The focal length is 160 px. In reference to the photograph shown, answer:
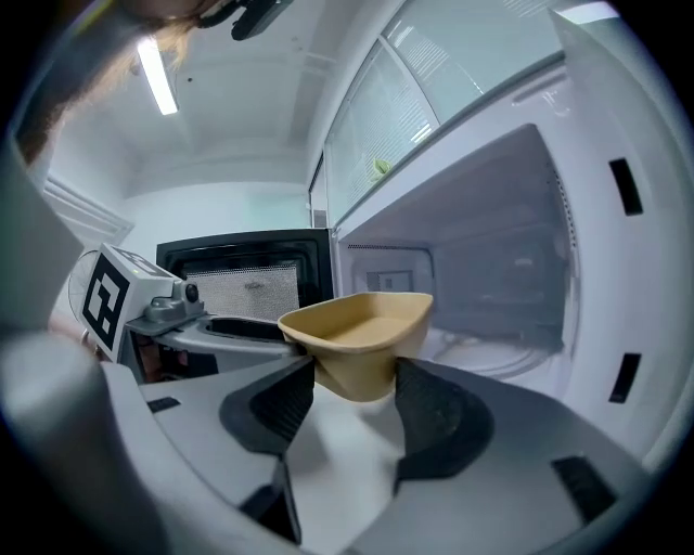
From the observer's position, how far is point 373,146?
66.5 cm

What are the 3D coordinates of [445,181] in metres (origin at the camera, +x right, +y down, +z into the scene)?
(0.074, -0.076, 0.107)

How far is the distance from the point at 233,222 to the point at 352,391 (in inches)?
94.89

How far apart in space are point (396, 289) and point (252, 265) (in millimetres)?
305

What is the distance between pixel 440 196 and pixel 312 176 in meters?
2.153

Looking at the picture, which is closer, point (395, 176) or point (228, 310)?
point (395, 176)

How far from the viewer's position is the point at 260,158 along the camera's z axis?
6.380 feet

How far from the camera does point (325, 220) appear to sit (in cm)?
229.7

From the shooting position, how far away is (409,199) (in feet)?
0.457

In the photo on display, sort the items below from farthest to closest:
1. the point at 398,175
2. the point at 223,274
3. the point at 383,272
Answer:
the point at 383,272, the point at 223,274, the point at 398,175

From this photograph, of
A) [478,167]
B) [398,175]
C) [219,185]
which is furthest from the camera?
[219,185]

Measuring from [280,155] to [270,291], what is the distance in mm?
2770

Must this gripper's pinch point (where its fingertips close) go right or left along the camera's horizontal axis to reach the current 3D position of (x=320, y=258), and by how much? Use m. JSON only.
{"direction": "left", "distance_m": 0.046}

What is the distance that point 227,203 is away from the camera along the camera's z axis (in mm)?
1765

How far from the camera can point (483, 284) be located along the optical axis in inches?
11.01

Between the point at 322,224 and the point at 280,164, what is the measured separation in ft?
3.818

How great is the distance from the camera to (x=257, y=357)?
3.38 inches

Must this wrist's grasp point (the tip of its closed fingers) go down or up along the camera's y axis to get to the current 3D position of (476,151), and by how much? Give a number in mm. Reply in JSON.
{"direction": "up", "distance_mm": 132}

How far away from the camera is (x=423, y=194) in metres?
0.129

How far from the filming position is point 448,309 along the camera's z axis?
1.160 ft

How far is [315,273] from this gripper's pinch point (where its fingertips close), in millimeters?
200

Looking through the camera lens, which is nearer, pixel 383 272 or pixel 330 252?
pixel 330 252

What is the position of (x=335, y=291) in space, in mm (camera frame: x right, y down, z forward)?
(-27, 23, 292)

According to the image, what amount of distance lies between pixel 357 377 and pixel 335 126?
5.723 feet

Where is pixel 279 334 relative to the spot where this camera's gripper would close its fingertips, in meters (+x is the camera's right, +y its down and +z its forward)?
(-0.071, 0.009, 0.060)

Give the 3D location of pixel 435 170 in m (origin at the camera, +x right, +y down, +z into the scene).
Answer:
(0.063, -0.080, 0.100)

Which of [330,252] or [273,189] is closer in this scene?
[330,252]
